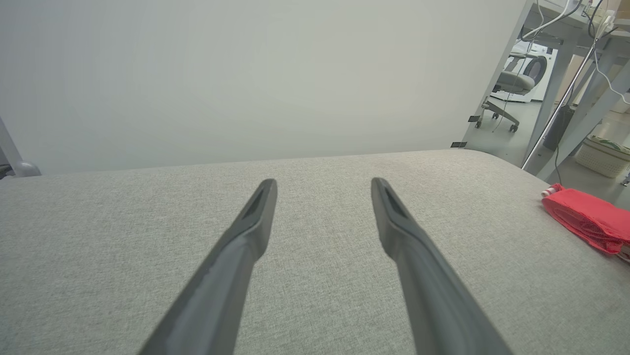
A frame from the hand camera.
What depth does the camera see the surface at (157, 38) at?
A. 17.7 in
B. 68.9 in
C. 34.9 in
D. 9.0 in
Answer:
A
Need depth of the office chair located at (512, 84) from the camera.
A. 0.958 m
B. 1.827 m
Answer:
B
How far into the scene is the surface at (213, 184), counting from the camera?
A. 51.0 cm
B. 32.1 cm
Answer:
B
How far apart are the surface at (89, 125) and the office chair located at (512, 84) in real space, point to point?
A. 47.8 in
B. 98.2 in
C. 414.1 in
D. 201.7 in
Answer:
B
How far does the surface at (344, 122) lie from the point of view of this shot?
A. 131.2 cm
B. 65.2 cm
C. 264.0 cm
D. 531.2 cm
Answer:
B
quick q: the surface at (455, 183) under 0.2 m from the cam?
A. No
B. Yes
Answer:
A
